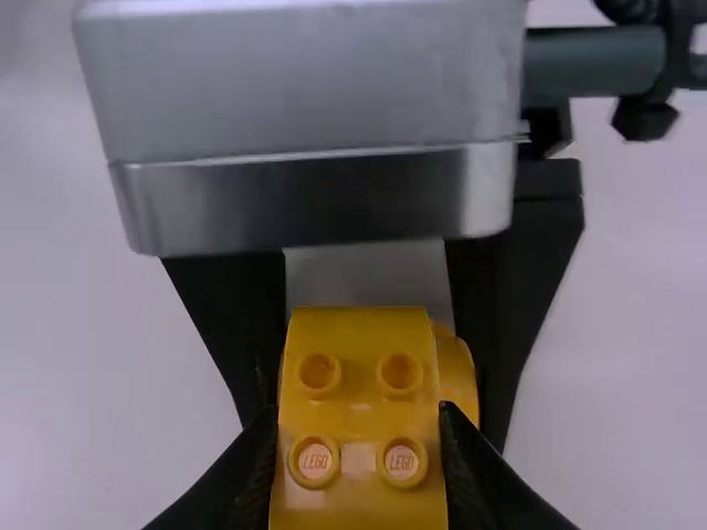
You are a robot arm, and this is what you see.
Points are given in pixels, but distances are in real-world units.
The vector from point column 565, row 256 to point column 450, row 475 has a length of fifty-five millimetres.
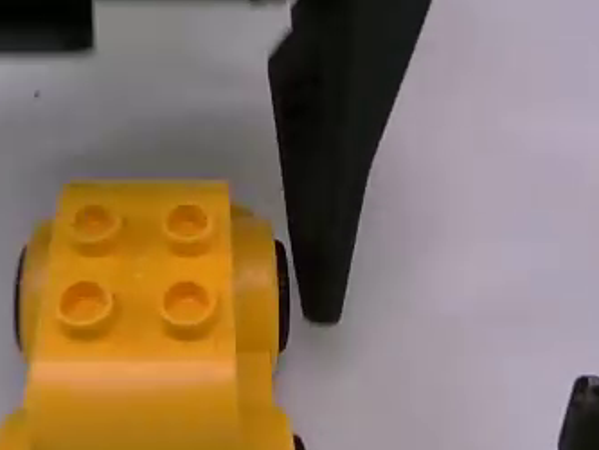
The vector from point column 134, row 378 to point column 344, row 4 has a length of eighty-three millimetres.
